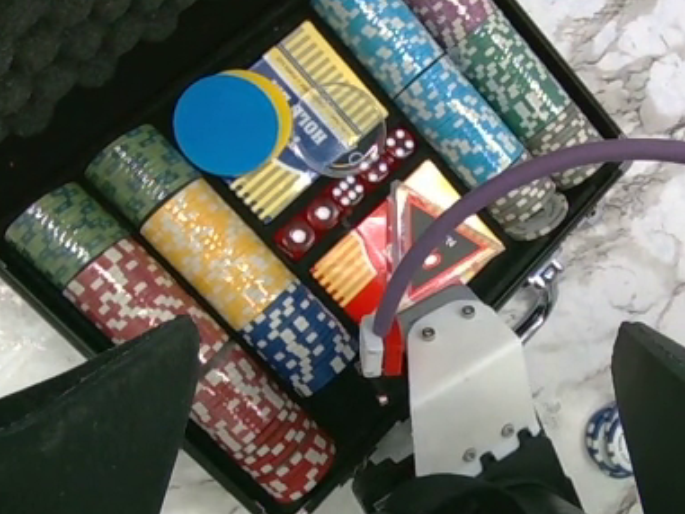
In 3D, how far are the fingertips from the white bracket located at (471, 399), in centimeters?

Around 13 centimetres.

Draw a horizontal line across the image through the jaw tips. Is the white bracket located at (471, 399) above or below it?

Below.

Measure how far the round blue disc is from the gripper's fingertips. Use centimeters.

Around 23 centimetres.

